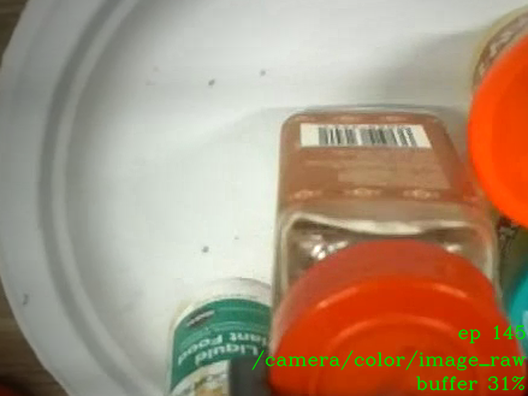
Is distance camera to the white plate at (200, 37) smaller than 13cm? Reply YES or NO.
NO
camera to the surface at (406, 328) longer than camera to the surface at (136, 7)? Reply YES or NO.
NO
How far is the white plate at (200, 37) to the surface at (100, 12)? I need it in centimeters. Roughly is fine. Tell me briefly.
approx 3cm
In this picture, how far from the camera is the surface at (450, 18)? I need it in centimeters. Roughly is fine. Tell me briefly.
25cm from the camera.
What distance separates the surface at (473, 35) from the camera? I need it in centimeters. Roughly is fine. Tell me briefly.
Maybe 25cm.
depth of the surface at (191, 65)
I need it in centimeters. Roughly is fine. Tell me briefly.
Approximately 25cm.
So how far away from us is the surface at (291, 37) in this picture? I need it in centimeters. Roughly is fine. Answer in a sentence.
It's about 25cm away.
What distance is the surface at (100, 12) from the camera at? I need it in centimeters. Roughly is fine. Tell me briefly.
23cm or so.
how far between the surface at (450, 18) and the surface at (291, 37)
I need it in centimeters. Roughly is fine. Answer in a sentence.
They're about 4cm apart.
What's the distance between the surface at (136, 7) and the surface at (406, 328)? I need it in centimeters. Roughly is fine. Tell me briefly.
About 12cm, straight-line.
